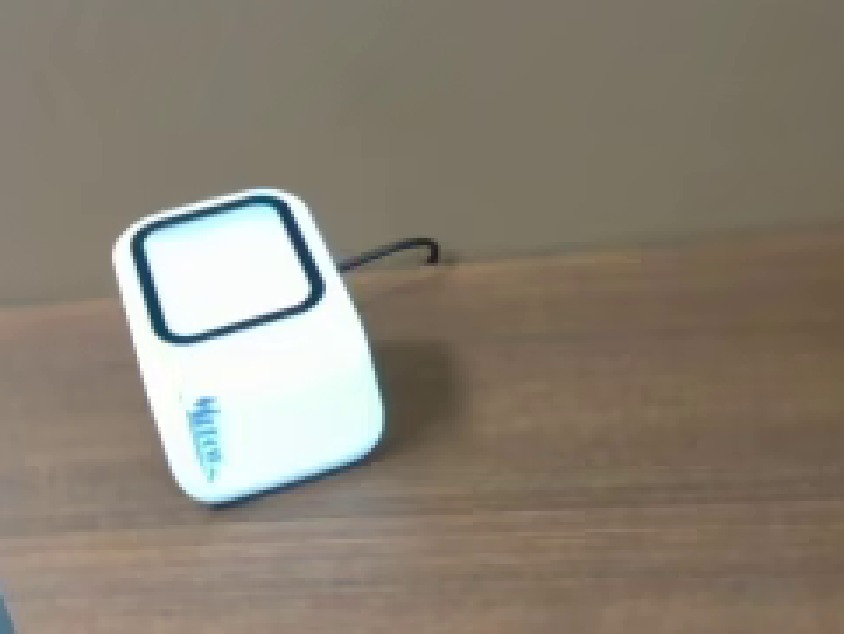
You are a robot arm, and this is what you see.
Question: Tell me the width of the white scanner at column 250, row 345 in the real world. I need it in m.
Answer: 0.089 m

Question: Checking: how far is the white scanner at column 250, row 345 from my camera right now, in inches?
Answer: 17.8 in

